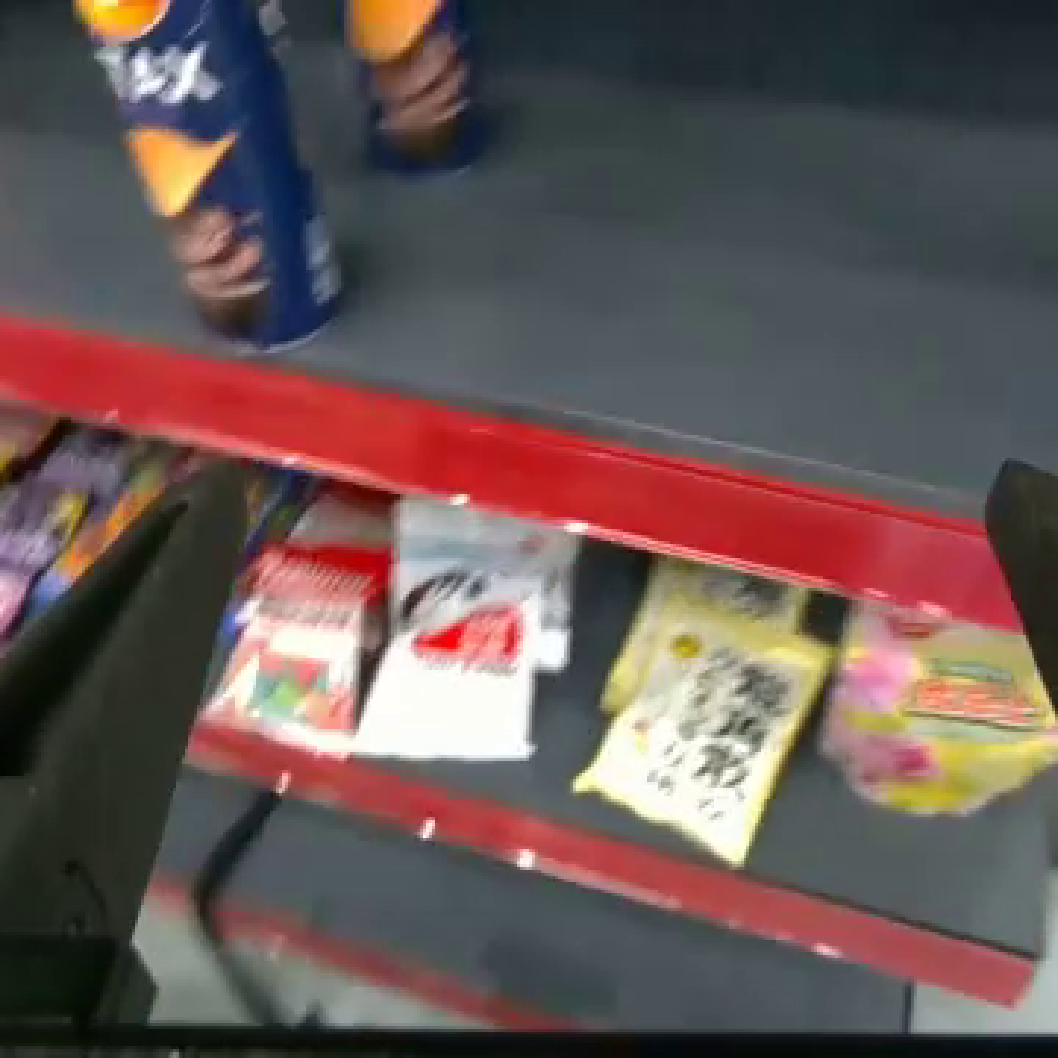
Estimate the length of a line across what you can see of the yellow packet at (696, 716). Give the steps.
Actual size ~ 11.6 cm
Opposite edges: (640, 690), (786, 758)
Size in the image = sqrt((786 - 640)**2 + (758 - 690)**2) = 161 px
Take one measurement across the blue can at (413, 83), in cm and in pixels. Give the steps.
Actual size ~ 5.5 cm
Opposite edges: (364, 91), (478, 74)
Size in the image = sqrt((478 - 364)**2 + (91 - 74)**2) = 115 px
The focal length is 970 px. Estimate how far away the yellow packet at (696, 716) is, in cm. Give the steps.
Distance = focal length * actual size / size in the image = 970 * 11.6 / 161 = 69.9 cm
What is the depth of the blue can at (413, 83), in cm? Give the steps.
Distance = focal length * actual size / size in the image = 970 * 5.5 / 115 = 46.4 cm
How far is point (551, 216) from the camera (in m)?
0.48
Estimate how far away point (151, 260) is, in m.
0.47
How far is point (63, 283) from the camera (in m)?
0.46
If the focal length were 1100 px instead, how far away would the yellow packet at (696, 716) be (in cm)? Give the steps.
Distance = focal length * actual size / size in the image = 1100 * 11.6 / 161 = 79.3 cm
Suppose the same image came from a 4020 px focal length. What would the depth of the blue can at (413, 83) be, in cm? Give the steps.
Distance = focal length * actual size / size in the image = 4020 * 5.5 / 115 = 192.3 cm
